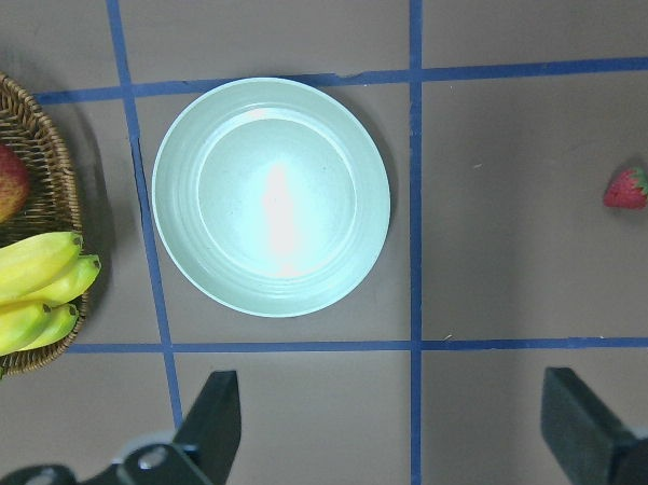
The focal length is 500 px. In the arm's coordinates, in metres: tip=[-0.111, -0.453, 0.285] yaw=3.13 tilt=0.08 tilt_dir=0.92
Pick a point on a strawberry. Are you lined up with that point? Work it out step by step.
Strawberry: pixel (631, 191)
Going straight down, the gripper lands at: (390, 218)
Gap right in the picture ≈ 0.187 m
Gap up in the picture ≈ 0.021 m
Picture right, in the arm's axes = (cos(yaw), sin(yaw)) = (cos(3.13), sin(3.13)) = (-1.000, 0.012)
Picture up, in the arm's axes = (-sin(yaw), cos(yaw)) = (-0.012, -1.000)
Move = gap right × picture right + gap up × picture up = 0.187 × (-1.000, 0.012) + 0.021 × (-0.012, -1.000) = (-0.187, -0.019) m
Target = tip + move = (-0.111, -0.453) + (-0.187, -0.019) = (-0.298, -0.472) m
Length of the move = √((-0.187)² + (-0.019)²) = 0.188 m
Lined up (within 0.02 m)? 0.188 ≥ 0.02, so no
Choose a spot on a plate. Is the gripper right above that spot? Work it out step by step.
Plate: pixel (272, 196)
Going straight down, the gripper lands at: (390, 218)
Gap right in the picture ≈ -0.100 m
Gap up in the picture ≈ 0.017 m
Picture right, in the arm's axes = (cos(yaw), sin(yaw)) = (cos(3.13), sin(3.13)) = (-1.000, 0.012)
Picture up, in the arm's axes = (-sin(yaw), cos(yaw)) = (-0.012, -1.000)
Move = gap right × picture right + gap up × picture up = -0.100 × (-1.000, 0.012) + 0.017 × (-0.012, -1.000) = (0.100, -0.018) m
Target = tip + move = (-0.111, -0.453) + (0.100, -0.018) = (-0.011, -0.471) m
Length of the move = √(0.100² + (-0.018)²) = 0.102 m
Lined up (within 0.02 m)? 0.102 ≥ 0.02, so no
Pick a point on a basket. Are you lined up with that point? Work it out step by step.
Basket: pixel (29, 134)
Going straight down, the gripper lands at: (390, 218)
Gap right in the picture ≈ -0.304 m
Gap up in the picture ≈ 0.072 m
Picture right, in the arm's axes = (cos(yaw), sin(yaw)) = (cos(3.13), sin(3.13)) = (-1.000, 0.012)
Picture up, in the arm's axes = (-sin(yaw), cos(yaw)) = (-0.012, -1.000)
Move = gap right × picture right + gap up × picture up = -0.304 × (-1.000, 0.012) + 0.072 × (-0.012, -1.000) = (0.303, -0.076) m
Target = tip + move = (-0.111, -0.453) + (0.303, -0.076) = (0.192, -0.529) m
Length of the move = √(0.303² + (-0.076)²) = 0.312 m
Lined up (within 0.02 m)? 0.312 ≥ 0.02, so no
